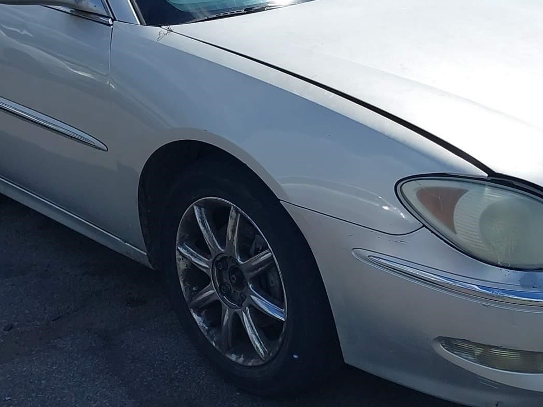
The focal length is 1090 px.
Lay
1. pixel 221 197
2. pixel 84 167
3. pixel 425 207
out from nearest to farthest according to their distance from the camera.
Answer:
pixel 425 207 → pixel 221 197 → pixel 84 167

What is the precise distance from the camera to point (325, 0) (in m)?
3.62

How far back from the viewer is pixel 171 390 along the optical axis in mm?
3460

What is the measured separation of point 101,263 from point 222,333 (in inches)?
46.2

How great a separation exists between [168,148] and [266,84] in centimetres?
48

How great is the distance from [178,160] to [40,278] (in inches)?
46.5

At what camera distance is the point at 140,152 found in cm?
346

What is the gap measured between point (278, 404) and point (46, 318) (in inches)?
43.1

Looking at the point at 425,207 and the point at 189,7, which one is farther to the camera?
the point at 189,7

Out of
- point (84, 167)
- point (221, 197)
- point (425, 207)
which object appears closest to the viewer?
point (425, 207)

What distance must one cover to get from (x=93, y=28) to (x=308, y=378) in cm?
136

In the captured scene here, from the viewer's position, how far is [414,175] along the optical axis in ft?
8.84

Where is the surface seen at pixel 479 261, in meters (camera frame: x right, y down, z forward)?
(0.50, 0.14, 2.63)

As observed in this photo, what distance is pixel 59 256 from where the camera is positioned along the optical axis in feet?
14.8

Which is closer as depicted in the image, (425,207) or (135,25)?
(425,207)

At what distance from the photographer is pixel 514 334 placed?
2611 mm

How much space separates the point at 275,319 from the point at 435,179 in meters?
0.75

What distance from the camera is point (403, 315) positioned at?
2.77 meters

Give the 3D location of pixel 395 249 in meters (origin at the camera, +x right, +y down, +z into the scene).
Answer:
(0.31, 0.11, 2.72)

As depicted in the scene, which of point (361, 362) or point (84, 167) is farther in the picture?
point (84, 167)

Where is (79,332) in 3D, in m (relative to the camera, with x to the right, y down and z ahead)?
(-0.68, 0.46, 3.88)

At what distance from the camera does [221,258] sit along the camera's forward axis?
330cm

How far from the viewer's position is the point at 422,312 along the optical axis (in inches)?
107
